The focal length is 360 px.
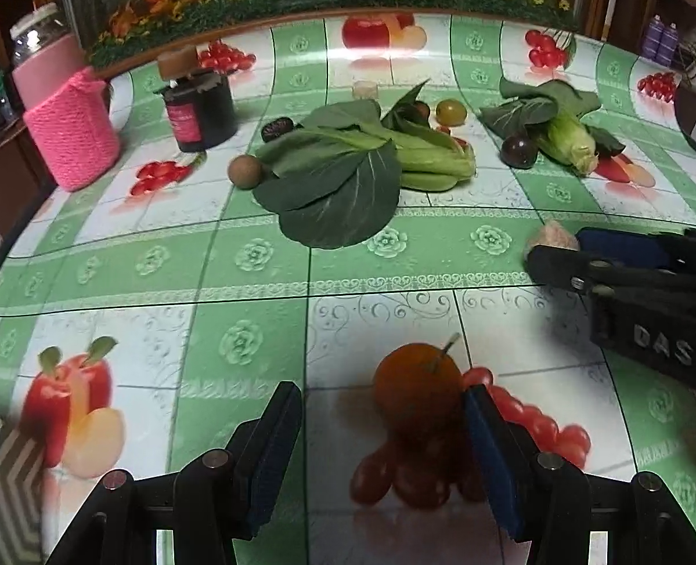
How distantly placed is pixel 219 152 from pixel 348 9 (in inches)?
35.46

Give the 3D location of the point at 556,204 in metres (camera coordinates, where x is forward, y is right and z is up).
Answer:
(0.202, 0.135, 0.054)

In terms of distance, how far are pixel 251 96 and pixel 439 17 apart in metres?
0.219

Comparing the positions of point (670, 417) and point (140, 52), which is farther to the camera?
point (140, 52)

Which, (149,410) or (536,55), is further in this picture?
(536,55)

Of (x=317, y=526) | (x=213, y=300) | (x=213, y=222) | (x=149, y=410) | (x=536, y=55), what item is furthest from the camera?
(x=536, y=55)

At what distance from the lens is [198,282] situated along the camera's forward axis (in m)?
0.177

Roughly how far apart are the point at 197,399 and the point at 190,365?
1.8 centimetres

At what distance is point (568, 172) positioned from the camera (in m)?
0.228

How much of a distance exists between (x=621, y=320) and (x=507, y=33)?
383 millimetres

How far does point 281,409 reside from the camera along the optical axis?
0.101 metres

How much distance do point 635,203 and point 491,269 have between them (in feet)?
0.537

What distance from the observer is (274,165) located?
216 millimetres

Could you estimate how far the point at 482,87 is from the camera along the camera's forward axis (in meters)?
0.325

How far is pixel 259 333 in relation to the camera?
0.510ft

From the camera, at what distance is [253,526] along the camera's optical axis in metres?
0.065

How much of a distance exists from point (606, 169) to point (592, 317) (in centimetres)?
22.9

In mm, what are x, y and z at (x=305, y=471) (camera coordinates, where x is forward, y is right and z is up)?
(117, -17, -68)

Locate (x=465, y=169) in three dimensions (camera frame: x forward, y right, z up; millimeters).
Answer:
(198, 69, 68)

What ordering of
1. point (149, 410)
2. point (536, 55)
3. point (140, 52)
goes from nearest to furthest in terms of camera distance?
point (149, 410)
point (536, 55)
point (140, 52)

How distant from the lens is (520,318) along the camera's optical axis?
0.492 feet

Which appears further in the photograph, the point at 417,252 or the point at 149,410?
the point at 417,252

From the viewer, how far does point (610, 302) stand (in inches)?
3.37
